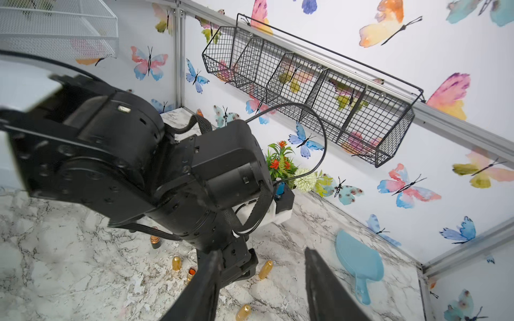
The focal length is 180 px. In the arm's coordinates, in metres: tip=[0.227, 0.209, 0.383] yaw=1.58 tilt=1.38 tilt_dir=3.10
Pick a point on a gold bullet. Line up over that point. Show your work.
Gold bullet: at (268, 265)
Where the gripper would land: below the image
Gap right in the image: about 0.104 m
Gap up in the image: about 0.136 m
Image right, in the arm's axes = (cos(yaw), sin(yaw)) = (cos(1.58), sin(1.58)) = (-0.009, 1.000)
Image up, in the arm's axes = (-sin(yaw), cos(yaw)) = (-1.000, -0.009)
Move = gap right * image right + gap up * image up = 0.104 * (-0.009, 1.000) + 0.136 * (-1.000, -0.009) = (-0.137, 0.103) m
New position = tip + move = (0.227, 0.209) + (-0.137, 0.103) = (0.090, 0.312) m
Distance to move = sqrt((-0.137)^2 + 0.103^2) = 0.171 m
Lined up to begin with (within 0.02 m)? 0.171 >= 0.02, so no
